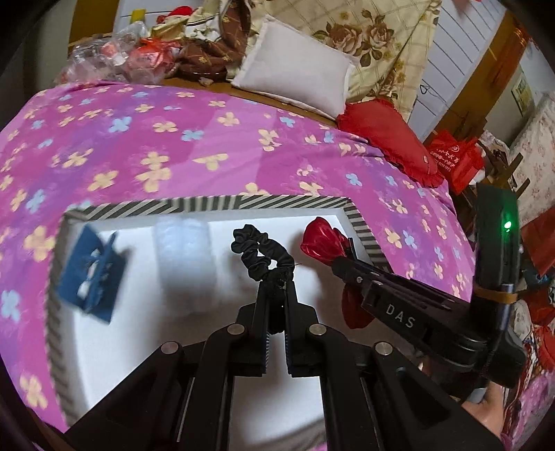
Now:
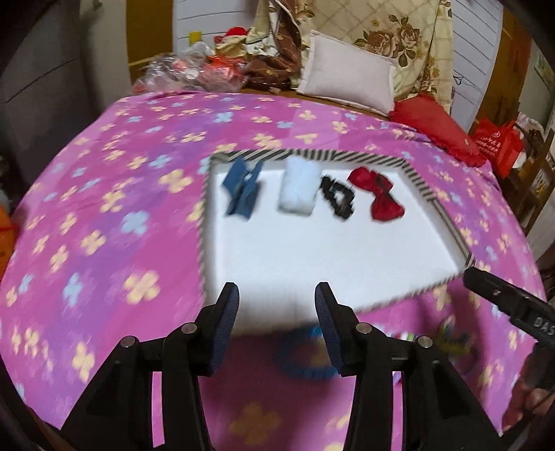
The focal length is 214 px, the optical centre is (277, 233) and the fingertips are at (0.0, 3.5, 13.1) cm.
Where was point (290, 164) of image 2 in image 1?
[161, 228]
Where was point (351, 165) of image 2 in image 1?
[271, 211]
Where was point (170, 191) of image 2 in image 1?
[36, 259]
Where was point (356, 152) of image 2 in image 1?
[275, 196]
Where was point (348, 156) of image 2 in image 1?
[262, 201]
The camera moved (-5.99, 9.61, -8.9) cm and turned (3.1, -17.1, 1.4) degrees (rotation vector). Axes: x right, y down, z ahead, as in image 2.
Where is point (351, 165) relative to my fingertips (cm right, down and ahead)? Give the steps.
In image 1: (271, 211)
Lens distortion: too large to triangulate
Depth by eye: about 31.5 cm
Right of the camera: about 11.7 cm
Down from the camera: about -10.8 cm
From the fingertips = (right, down, depth) - fingertips = (11.7, -10.8, 31.5) - (0.0, 3.5, 13.1) = (11.7, -14.3, 18.4) cm
Would closing now pinch that exact spot? no
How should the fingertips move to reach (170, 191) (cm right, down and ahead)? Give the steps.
In image 1: (36, 259)
Lens distortion: too large to triangulate
Depth by eye: about 26.2 cm
Right of the camera: about -14.6 cm
Down from the camera: about -5.7 cm
From the fingertips = (right, down, depth) - fingertips = (-14.6, -5.7, 26.2) - (0.0, 3.5, 13.1) = (-14.6, -9.2, 13.1) cm
Would closing now pinch that exact spot? no
